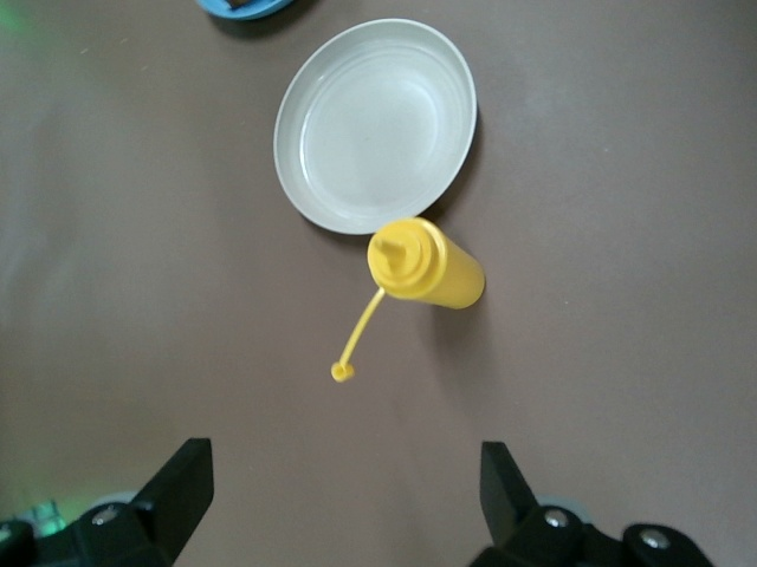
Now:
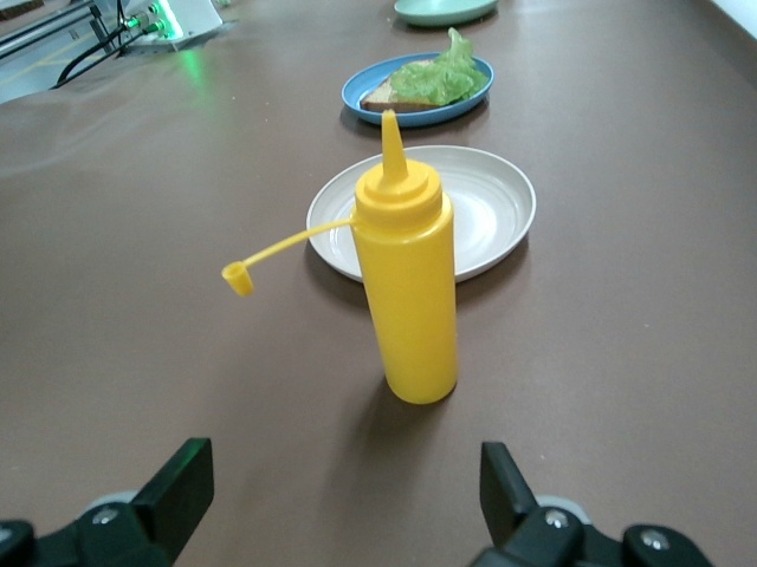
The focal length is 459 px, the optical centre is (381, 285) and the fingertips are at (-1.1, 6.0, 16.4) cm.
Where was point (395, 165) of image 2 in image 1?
[397, 250]
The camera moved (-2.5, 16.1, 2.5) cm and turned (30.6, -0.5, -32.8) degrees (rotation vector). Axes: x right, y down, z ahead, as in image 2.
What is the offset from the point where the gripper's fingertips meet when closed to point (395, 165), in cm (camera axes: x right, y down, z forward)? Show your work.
Same point in image 1: (397, 250)
Lens distortion: small
Without the rotation = (397, 250) rotated by (-30.6, 0.5, 32.8) degrees = (346, 514)
Shift in y = 514 − 165 = 349 px
Pixels from centre = 514 − 285 = 229 px
Depth = (focal length × move down − pixels from centre × move ahead) / shift = (459 × 16.1 − 229 × 2.5) / 349 = (7389.9 − 572.5) / 349 = 6817.4 / 349 = 19.5 cm
Right of the camera = (x − centre x) × depth / focal length = (395 − 381) × 19.5 / 459 = 0.6 cm
Down from the camera = (y − centre y) × depth / focal length = (165 − 285) × 19.5 / 459 = -5.1 cm
Offset = (right, down, depth) − fingertips = (0.6, -5.1, 19.5) − (-1.1, 6.0, 16.4) = (1.7, -11.1, 3.1) cm
Would the fingertips close on that exact spot? no
